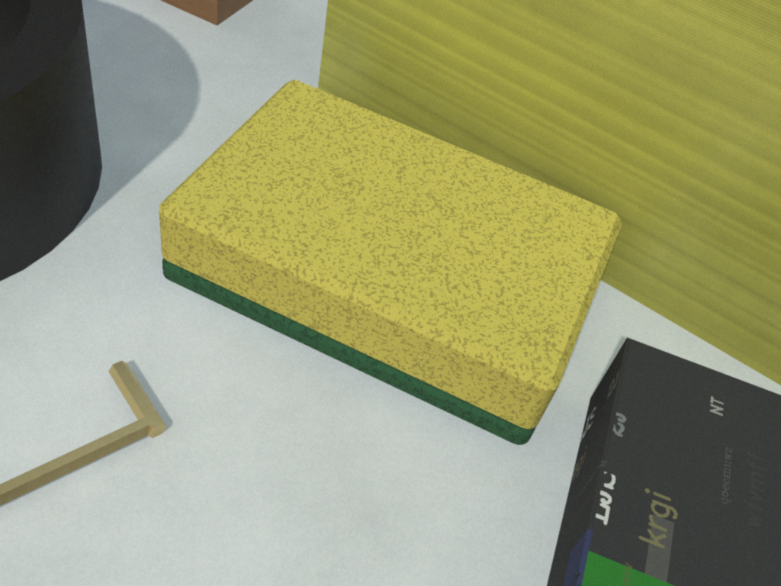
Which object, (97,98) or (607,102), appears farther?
(97,98)

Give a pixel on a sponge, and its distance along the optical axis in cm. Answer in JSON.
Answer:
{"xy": [393, 255], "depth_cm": 19.1}

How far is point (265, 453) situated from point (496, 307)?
0.197 ft

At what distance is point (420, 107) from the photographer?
0.775 ft

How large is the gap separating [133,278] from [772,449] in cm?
15.1

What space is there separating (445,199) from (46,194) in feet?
0.314

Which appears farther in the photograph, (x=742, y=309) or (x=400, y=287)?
(x=742, y=309)

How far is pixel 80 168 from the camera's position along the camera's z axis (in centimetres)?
20.8

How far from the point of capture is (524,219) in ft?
0.679

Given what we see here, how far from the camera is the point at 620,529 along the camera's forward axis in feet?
0.502

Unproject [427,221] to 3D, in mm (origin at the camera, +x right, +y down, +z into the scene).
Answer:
(9, -17, 201)

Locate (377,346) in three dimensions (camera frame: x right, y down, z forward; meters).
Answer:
(-0.003, 0.012, 0.189)

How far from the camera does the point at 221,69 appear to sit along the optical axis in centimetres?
27.0

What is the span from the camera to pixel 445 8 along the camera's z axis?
0.213 m

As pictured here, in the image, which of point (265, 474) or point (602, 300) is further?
point (602, 300)

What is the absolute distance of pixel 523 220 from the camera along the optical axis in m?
0.206

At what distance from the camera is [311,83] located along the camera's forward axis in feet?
0.894

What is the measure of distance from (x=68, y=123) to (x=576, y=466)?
0.465ft
